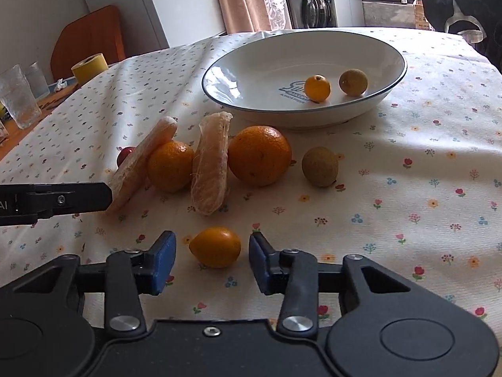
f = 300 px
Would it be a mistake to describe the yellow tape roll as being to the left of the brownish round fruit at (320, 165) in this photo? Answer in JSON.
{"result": "no"}
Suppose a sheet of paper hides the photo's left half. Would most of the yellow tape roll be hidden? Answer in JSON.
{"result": "yes"}
